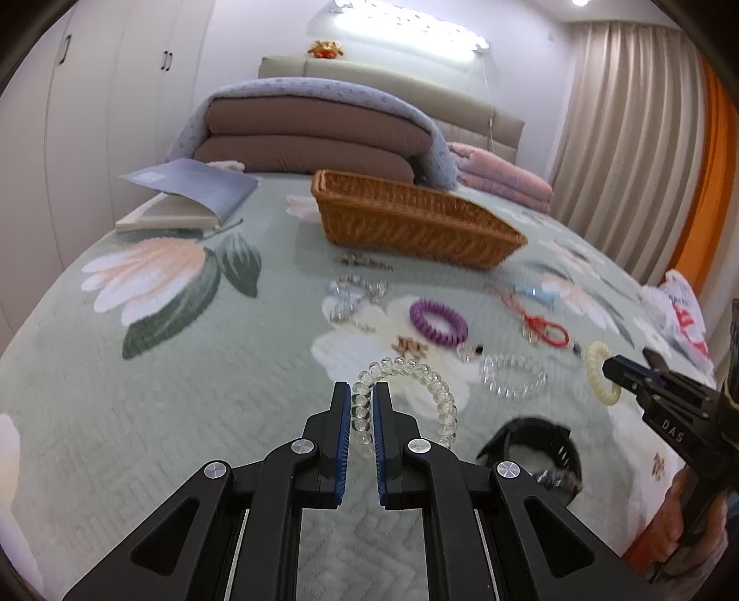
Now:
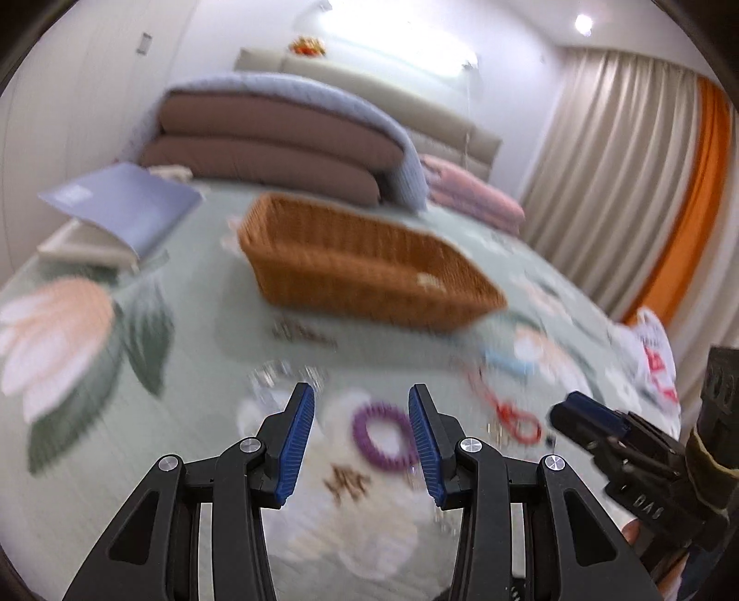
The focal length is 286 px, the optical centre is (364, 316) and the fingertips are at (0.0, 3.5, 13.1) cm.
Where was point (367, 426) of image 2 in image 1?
[423, 314]
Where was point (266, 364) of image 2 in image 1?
[340, 278]
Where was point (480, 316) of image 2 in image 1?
[507, 253]
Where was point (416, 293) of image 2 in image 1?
[453, 227]
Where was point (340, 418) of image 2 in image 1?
[400, 309]
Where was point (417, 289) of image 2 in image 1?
[452, 223]
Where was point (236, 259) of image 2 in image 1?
[300, 219]
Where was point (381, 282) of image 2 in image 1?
[425, 219]
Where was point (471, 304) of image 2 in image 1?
[498, 238]
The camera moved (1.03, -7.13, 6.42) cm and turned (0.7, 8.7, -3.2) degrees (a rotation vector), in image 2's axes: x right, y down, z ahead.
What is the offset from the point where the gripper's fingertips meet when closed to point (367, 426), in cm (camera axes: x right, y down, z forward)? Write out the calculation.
Match in image 1: (423, 314)
Lens distortion: small
Without the rotation = (423, 314) rotated by (-0.7, -8.7, 3.2) degrees = (379, 320)
Shift in y = 320 − 426 = -106 px
Pixels from centre = 320 − 316 = 4 px
Depth = (focal length × move down − pixels from centre × move ahead) ÷ shift = (286 × (-7.13) − 4 × 6.42) ÷ (-106) = (-2039.18 − 25.68) ÷ (-106) = -2064.86 ÷ (-106) = 19.5 cm
Right of the camera ≈ 0.2 cm
Down from the camera ≈ 7.9 cm
From the fingertips = (right, down, depth) − fingertips = (0.2, 7.9, 19.5) − (0.0, 3.5, 13.1) = (0.2, 4.4, 6.4) cm
Between the fingers? no
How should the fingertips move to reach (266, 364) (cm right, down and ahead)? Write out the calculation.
Match in image 1: (340, 278)
Lens distortion: small
Without the rotation = (340, 278) rotated by (-0.7, -8.7, 3.2) degrees = (298, 278)
Shift in y = 278 − 364 = -86 px
Pixels from centre = 278 − 316 = -38 px
Depth = (focal length × move down − pixels from centre × move ahead) ÷ shift = (286 × (-7.13) − (-38) × 6.42) ÷ (-86) = (-2039.18 − (-243.96)) ÷ (-86) = -1795.22 ÷ (-86) = 20.9 cm
Right of the camera ≈ -7.5 cm
Down from the camera ≈ 3.8 cm
From the fingertips = (right, down, depth) − fingertips = (-7.5, 3.8, 20.9) − (0.0, 3.5, 13.1) = (-7.5, 0.3, 7.8) cm
Between the fingers? no
